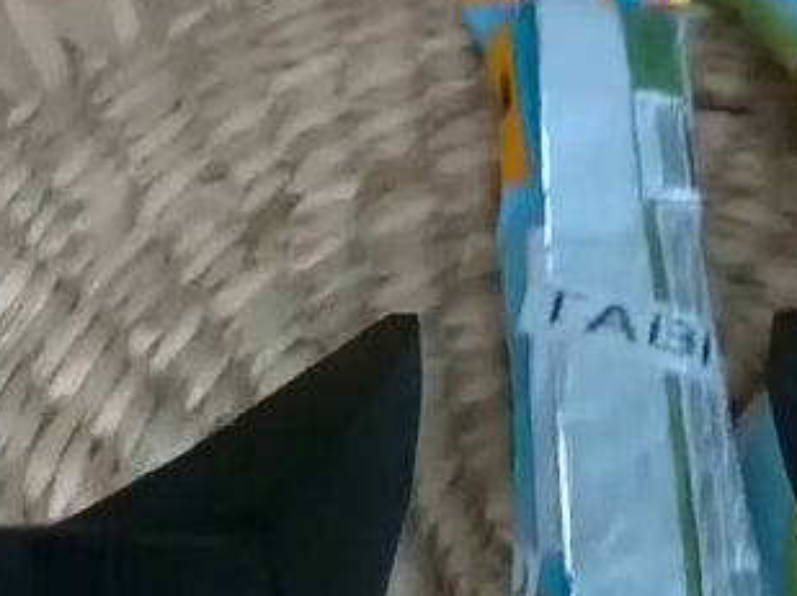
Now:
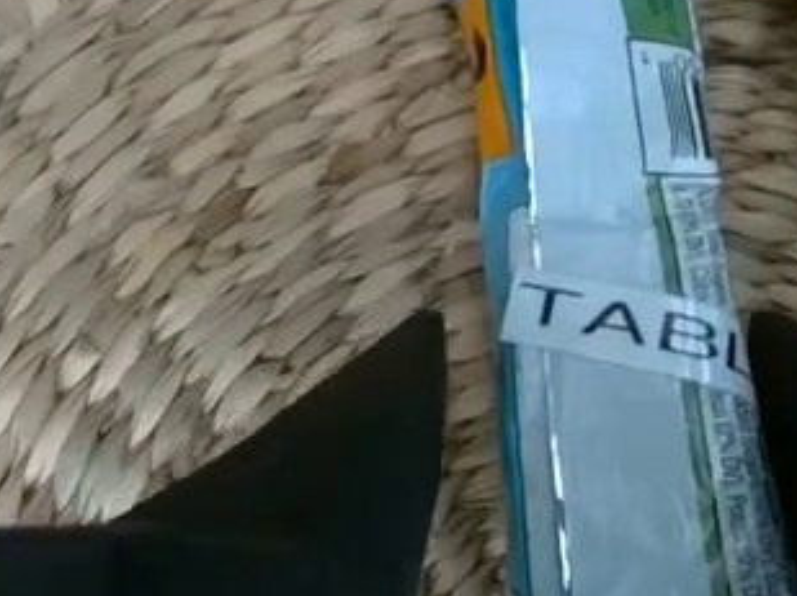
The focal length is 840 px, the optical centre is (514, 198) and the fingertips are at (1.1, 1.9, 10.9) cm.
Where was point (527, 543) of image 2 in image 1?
[534, 501]
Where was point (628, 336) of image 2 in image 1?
[623, 333]
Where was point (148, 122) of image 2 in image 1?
[211, 133]
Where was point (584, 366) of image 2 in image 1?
[585, 357]
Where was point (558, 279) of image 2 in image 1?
[566, 284]
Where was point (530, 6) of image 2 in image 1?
[549, 56]
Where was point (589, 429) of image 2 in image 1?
[586, 409]
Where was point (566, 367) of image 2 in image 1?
[570, 358]
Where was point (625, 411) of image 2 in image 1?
[617, 396]
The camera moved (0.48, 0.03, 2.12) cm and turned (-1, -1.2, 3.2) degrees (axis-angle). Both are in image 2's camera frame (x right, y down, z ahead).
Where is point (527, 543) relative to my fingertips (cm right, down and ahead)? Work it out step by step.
Match in image 1: (534, 501)
Lens distortion: small
With the camera's turn undone = (534, 501) rotated by (1, 1.2, -3.2) degrees = (568, 483)
Parallax in y = 483 - 543 = -60 px
Pixels from centre = 483 - 198 = 285 px
Depth = (focal length * move down - pixels from centre * move ahead) / parallax = (840 * 0.03 - 285 * 2.12) / (-60) = (25.2 - 604.2) / (-60) = -579 / (-60) = 9.7 cm
Right of the camera = (x - centre x) * depth / focal length = (527 - 514) * 9.7 / 840 = 0.2 cm
Down from the camera = (y - centre y) * depth / focal length = (543 - 198) * 9.7 / 840 = 4.0 cm
From the fingertips = (right, down, depth) - fingertips = (0.2, 4.0, 9.7) - (1.1, 1.9, 10.9) = (-0.9, 2.1, -1.2) cm
If I closed now, would that point be between the fingertips? maybe
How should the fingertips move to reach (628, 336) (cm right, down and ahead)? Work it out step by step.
Match in image 1: (623, 333)
Lens distortion: small
With the camera's turn undone = (623, 333) rotated by (1, 1.2, -3.2) degrees = (648, 312)
Parallax in y = 312 - 336 = -24 px
Pixels from centre = 312 - 198 = 114 px
Depth = (focal length * move down - pixels from centre * move ahead) / parallax = (840 * 0.03 - 114 * 2.12) / (-24) = (25.2 - 241.68) / (-24) = -216.48 / (-24) = 9.0 cm
Right of the camera = (x - centre x) * depth / focal length = (628 - 514) * 9.0 / 840 = 1.2 cm
Down from the camera = (y - centre y) * depth / focal length = (336 - 198) * 9.0 / 840 = 1.5 cm
From the fingertips = (right, down, depth) - fingertips = (1.2, 1.5, 9.0) - (1.1, 1.9, 10.9) = (0.1, -0.4, -1.9) cm
If I closed now, would that point be between the fingertips? maybe
